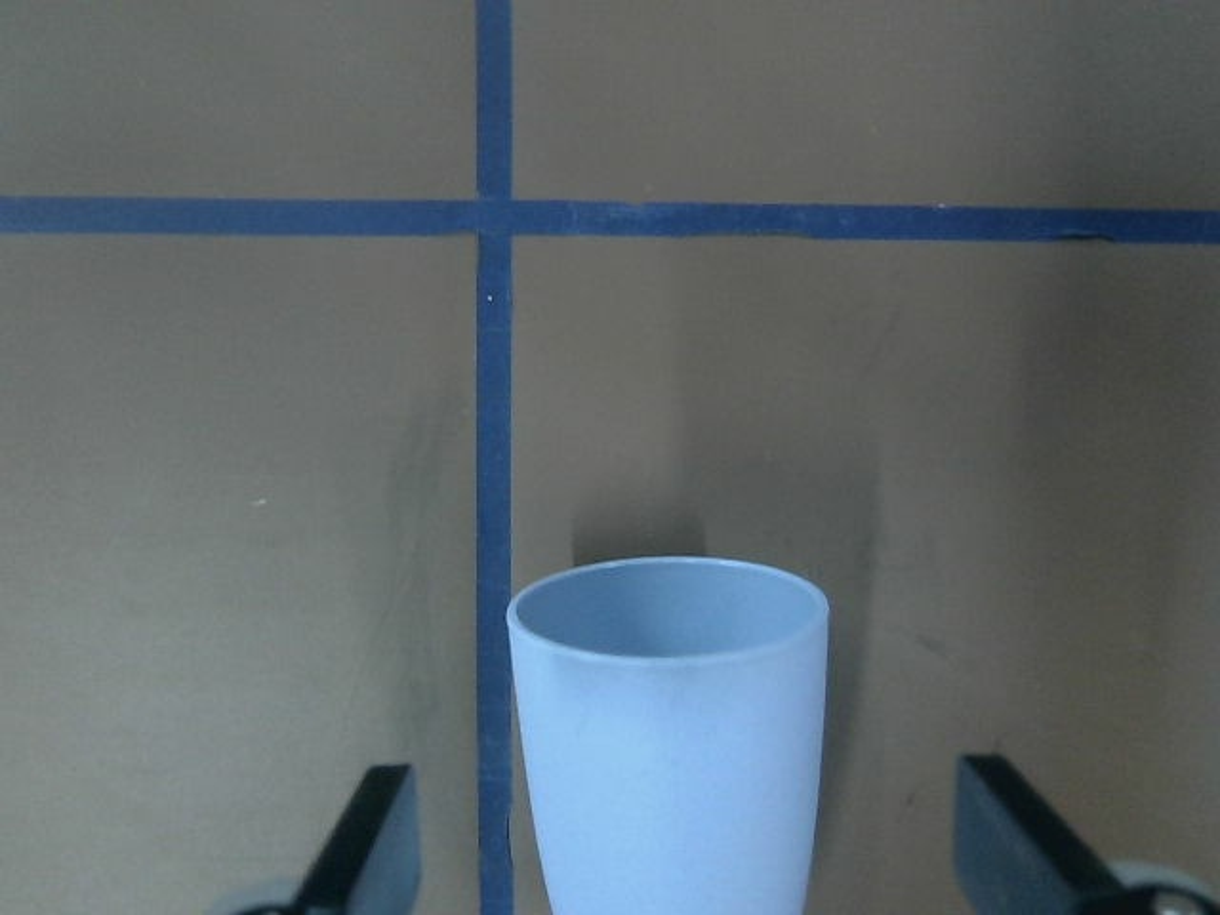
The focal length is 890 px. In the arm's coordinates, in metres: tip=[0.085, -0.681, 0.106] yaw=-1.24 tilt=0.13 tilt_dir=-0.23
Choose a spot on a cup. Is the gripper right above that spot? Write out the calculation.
Cup: pixel (671, 671)
Where the gripper would land: (663, 734)
Error right in the picture ≈ 0.002 m
Error up in the picture ≈ 0.014 m
Picture right, in the arm's axes = (cos(yaw), sin(yaw)) = (cos(-1.24), sin(-1.24)) = (0.325, -0.946)
Picture up, in the arm's axes = (-sin(yaw), cos(yaw)) = (0.946, 0.325)
Move = error right × picture right + error up × picture up = 0.002 × (0.325, -0.946) + 0.014 × (0.946, 0.325) = (0.014, 0.003) m
Goal = tip + move = (0.085, -0.681) + (0.014, 0.003) = (0.099, -0.678) m
Distance to move = √(0.014² + 0.003²) = 0.014 m
Lined up (within 0.02 m)? 0.014 < 0.02, so yes
